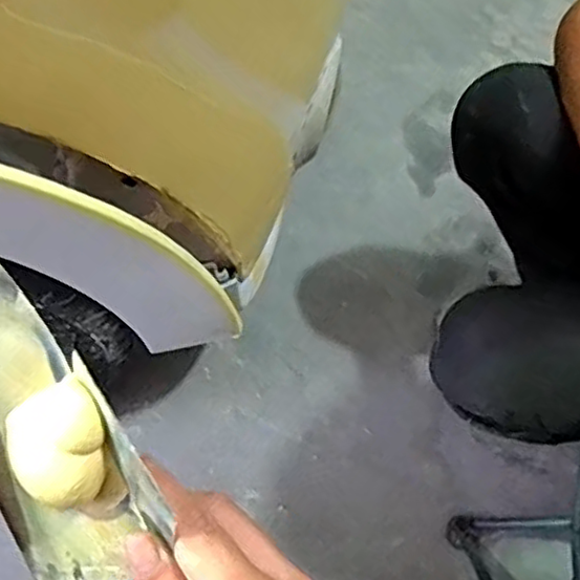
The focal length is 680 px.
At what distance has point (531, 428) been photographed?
631 millimetres

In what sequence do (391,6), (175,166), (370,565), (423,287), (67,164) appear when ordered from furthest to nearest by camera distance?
1. (391,6)
2. (423,287)
3. (370,565)
4. (175,166)
5. (67,164)

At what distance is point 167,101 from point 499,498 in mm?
703

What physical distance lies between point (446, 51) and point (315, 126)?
837 mm

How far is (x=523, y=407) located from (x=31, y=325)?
0.468m

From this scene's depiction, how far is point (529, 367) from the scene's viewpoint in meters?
0.597

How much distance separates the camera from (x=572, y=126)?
0.626 meters

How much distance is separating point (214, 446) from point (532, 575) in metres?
0.439

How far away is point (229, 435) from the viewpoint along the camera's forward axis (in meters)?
0.906

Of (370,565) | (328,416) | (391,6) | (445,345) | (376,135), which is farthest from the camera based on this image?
(391,6)

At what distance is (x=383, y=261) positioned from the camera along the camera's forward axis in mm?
1066

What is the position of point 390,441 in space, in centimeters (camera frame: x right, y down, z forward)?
(13.8, 20.7, 94.7)

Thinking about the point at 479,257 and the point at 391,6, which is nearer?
the point at 479,257

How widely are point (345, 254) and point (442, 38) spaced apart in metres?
0.524

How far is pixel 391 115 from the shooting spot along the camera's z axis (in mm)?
1193

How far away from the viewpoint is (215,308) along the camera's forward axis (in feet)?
1.958

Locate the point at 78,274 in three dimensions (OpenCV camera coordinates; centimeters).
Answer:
(-16.6, -1.2, 53.1)

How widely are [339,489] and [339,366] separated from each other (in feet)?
0.576

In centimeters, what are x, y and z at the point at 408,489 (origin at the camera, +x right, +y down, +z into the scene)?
(15.7, 26.4, 91.5)

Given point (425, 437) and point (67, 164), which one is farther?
point (425, 437)

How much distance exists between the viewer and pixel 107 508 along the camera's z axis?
0.951 ft

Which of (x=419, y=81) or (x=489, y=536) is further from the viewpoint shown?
(x=419, y=81)

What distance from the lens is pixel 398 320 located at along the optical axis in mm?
1027
